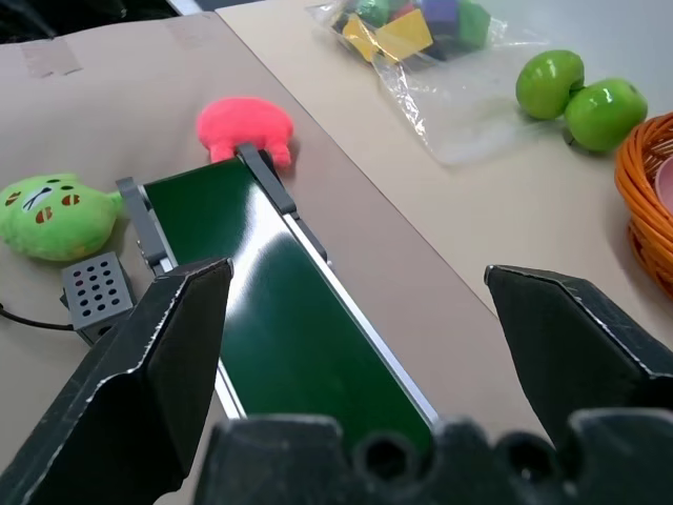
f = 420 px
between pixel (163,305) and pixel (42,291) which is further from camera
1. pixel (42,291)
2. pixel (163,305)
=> 1.
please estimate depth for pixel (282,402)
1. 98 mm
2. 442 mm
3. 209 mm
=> 3.
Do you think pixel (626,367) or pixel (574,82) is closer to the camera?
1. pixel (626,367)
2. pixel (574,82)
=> 1.
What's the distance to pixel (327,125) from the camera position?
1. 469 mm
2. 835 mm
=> 1.
